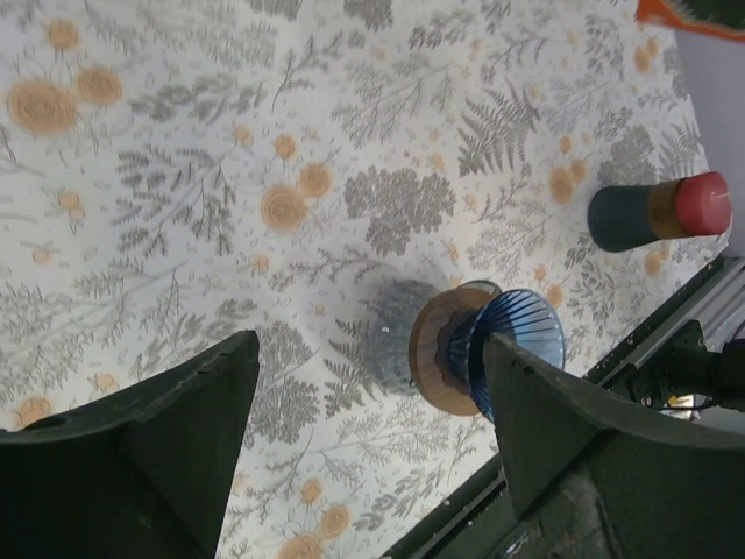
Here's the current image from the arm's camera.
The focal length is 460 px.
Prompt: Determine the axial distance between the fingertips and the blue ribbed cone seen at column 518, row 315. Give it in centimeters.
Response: 12.0

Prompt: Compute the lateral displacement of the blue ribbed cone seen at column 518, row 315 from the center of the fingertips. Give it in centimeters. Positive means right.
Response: 10.9

